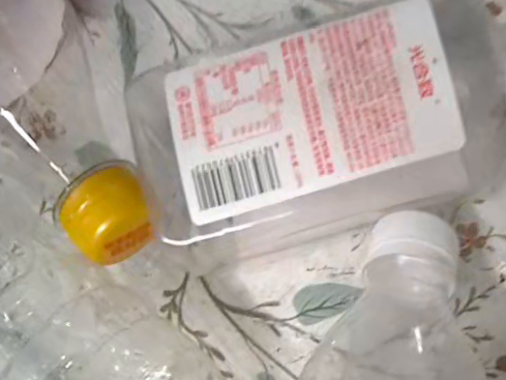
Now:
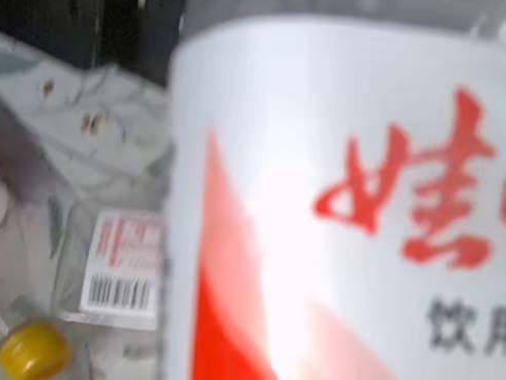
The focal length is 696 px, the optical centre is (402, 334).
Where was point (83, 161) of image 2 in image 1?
out of view
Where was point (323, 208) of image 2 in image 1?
moved
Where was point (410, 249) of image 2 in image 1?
moved
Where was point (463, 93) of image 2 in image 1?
moved
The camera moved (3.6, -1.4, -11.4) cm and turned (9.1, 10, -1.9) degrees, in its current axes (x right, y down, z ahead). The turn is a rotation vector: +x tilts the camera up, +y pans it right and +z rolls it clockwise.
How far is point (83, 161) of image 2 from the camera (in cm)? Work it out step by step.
Match in image 1: out of view, so can't triangulate
Depth: about 39.8 cm
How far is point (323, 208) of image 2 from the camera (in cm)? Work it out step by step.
Match in image 1: it moved, so can't triangulate
Depth: about 5.5 cm
